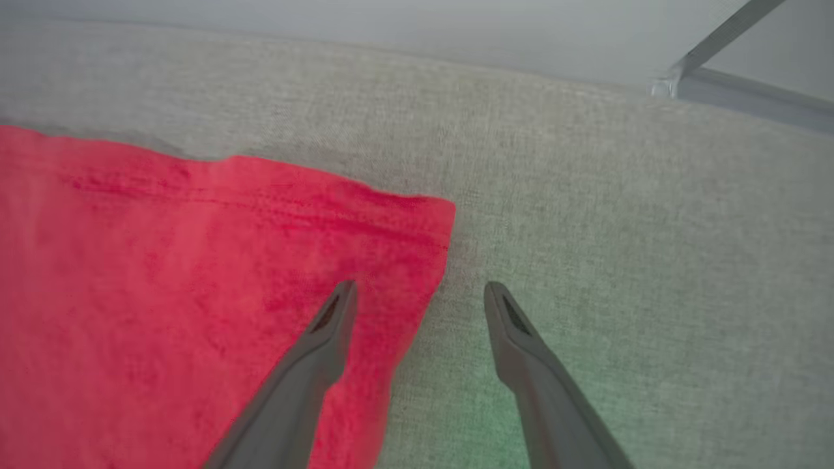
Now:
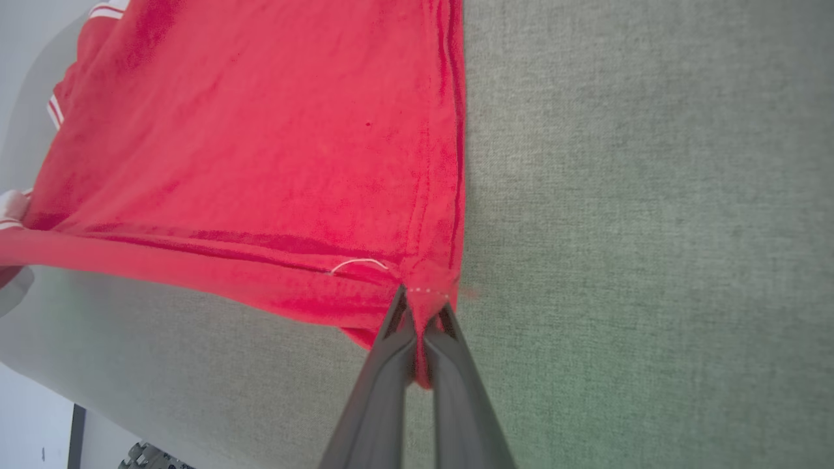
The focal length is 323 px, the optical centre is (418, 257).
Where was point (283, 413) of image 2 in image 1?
out of view
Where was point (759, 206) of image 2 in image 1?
out of view
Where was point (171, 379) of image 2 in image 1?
out of view
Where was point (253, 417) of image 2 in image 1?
out of view
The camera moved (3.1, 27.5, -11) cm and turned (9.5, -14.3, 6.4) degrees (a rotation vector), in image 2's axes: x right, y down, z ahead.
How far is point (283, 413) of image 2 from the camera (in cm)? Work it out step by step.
Same point in image 1: out of view, so can't triangulate
Depth: about 18.6 cm
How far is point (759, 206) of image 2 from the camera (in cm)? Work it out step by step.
Same point in image 1: out of view, so can't triangulate
Depth: about 12.2 cm
